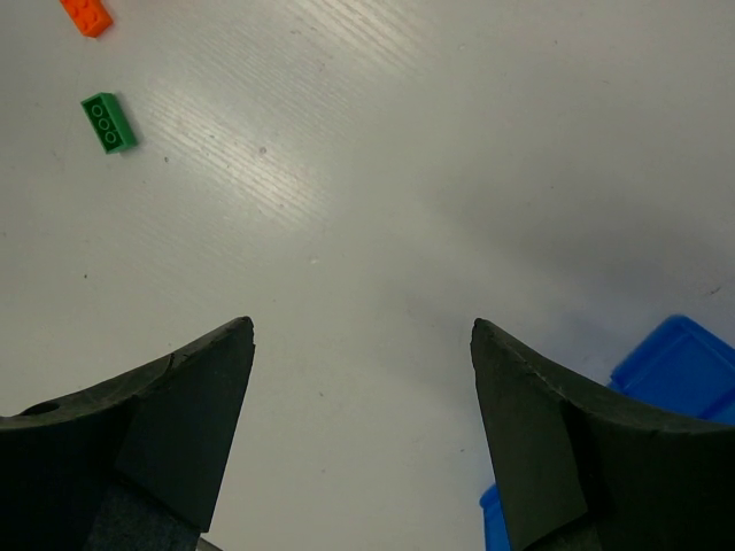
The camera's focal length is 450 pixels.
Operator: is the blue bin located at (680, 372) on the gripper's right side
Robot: Yes
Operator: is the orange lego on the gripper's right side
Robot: No
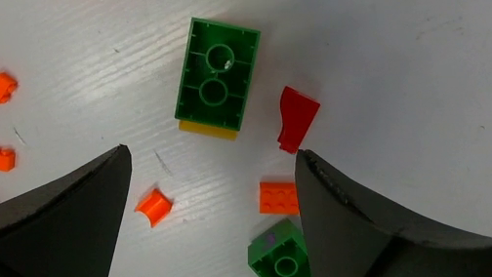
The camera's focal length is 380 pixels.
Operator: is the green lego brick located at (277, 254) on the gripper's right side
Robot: Yes
